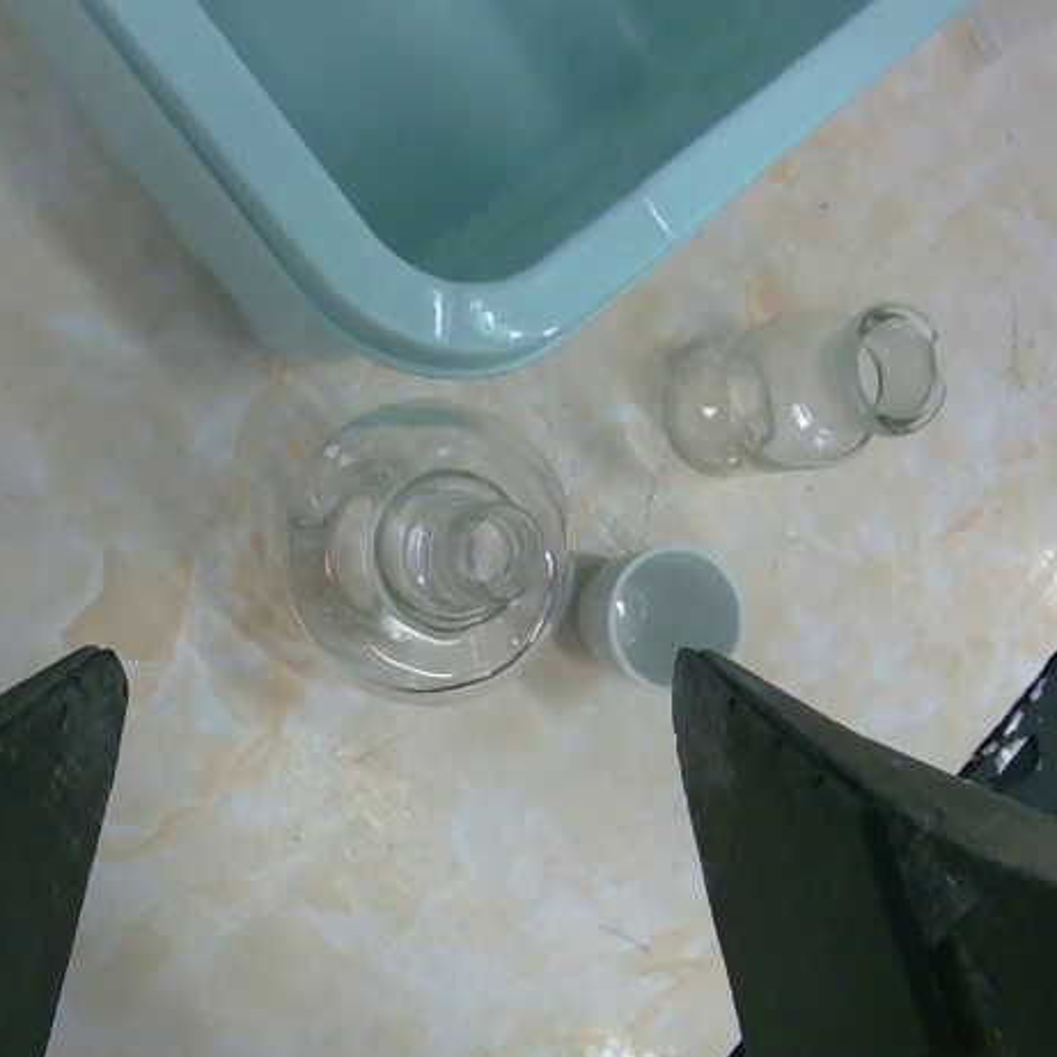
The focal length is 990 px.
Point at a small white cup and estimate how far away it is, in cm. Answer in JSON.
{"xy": [656, 615], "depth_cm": 29.7}
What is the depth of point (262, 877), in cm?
28.8
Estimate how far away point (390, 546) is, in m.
0.253
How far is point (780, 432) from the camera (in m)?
0.280
